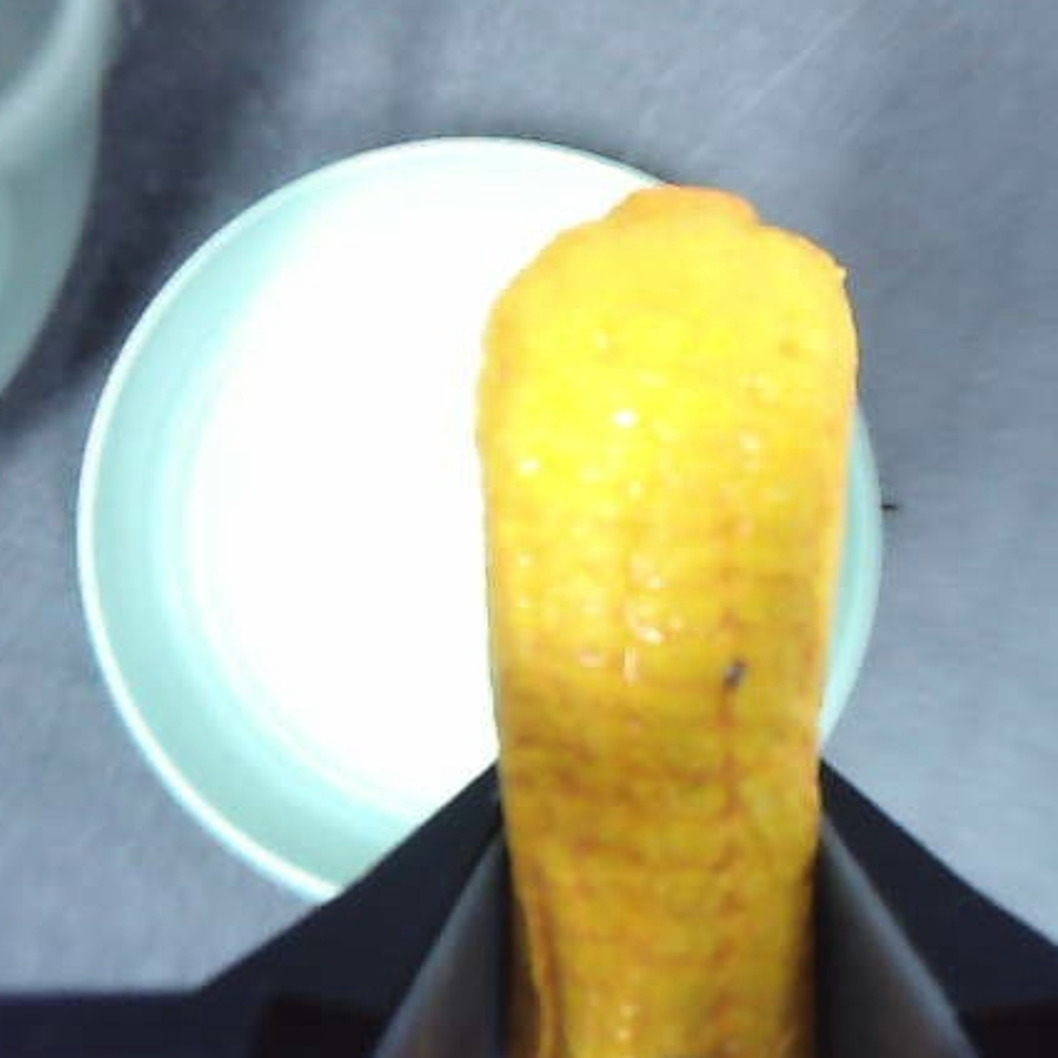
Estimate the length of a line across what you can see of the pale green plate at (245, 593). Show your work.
Physical size ~ 17.9 cm
Edge pixels: (224, 839), (415, 145)
Apparent size = sqrt((415 - 224)**2 + (839 - 145)**2) = 720 px
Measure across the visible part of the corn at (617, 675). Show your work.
Physical size ~ 2.9 cm
Edge pixels: (494, 675), (822, 675)
Apparent size = 822 - 494 = 328 px
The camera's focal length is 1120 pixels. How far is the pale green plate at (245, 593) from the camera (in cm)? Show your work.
Distance from the camera = focal length * physical size / apparent size = 1120 * 17.9 / 720 = 27.8 cm
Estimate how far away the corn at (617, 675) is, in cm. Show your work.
Distance from the camera = focal length * physical size / apparent size = 1120 * 2.9 / 328 = 9.9 cm
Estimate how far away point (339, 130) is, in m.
0.307
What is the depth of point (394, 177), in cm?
28.5
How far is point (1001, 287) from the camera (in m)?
0.333
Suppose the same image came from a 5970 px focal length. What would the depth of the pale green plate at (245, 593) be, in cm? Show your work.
Distance from the camera = focal length * physical size / apparent size = 5970 * 17.9 / 720 = 148.4 cm
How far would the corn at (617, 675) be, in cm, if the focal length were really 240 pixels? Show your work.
Distance from the camera = focal length * physical size / apparent size = 240 * 2.9 / 328 = 2.1 cm
